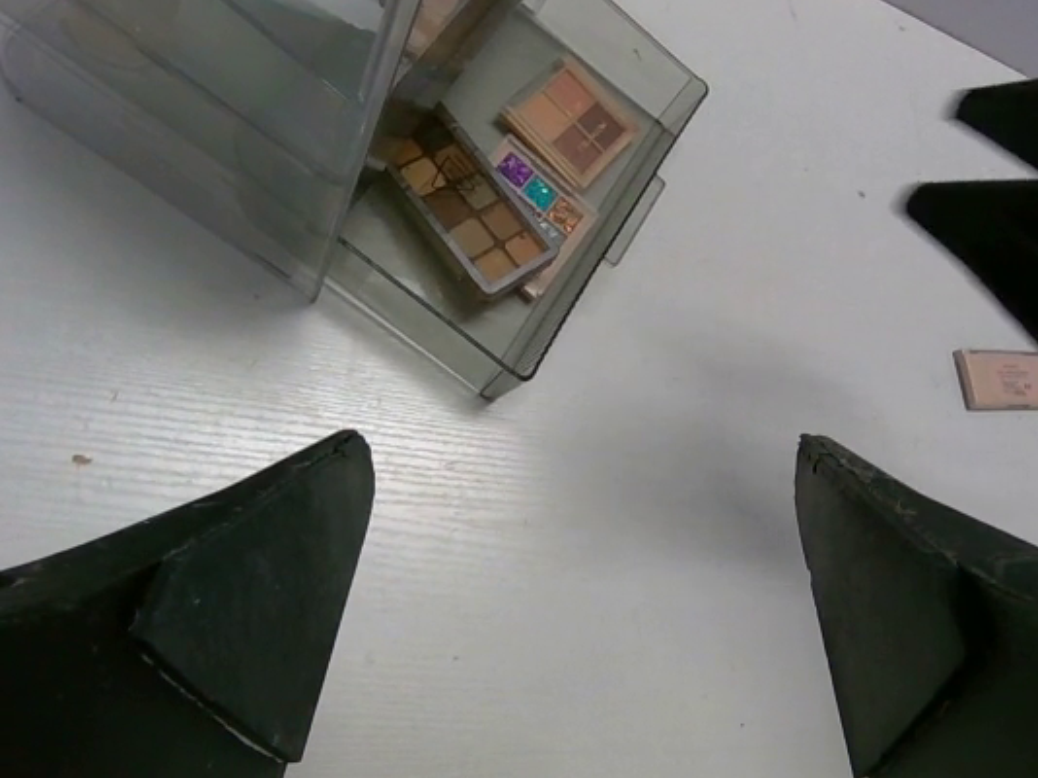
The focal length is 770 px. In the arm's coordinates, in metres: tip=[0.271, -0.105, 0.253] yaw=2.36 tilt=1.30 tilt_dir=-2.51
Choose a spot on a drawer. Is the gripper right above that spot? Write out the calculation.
Drawer: at (418, 323)
Going straight down, the gripper lands at: (344, 569)
Error right in the image ~ 0.015 m
Error up in the image ~ 0.115 m
Image right, in the arm's axes = (cos(yaw), sin(yaw)) = (cos(2.36), sin(2.36)) = (-0.710, 0.704)
Image up, in the arm's axes = (-sin(yaw), cos(yaw)) = (-0.704, -0.710)
Move = error right * image right + error up * image up = 0.015 * (-0.710, 0.704) + 0.115 * (-0.704, -0.710) = (-0.092, -0.071) m
Goal = tip + move = (0.271, -0.105) + (-0.092, -0.071) = (0.179, -0.176) m
Distance to move = sqrt((-0.092)**2 + (-0.071)**2) = 0.116 m
Lined up (within 0.02 m)? 0.116 >= 0.02, so no
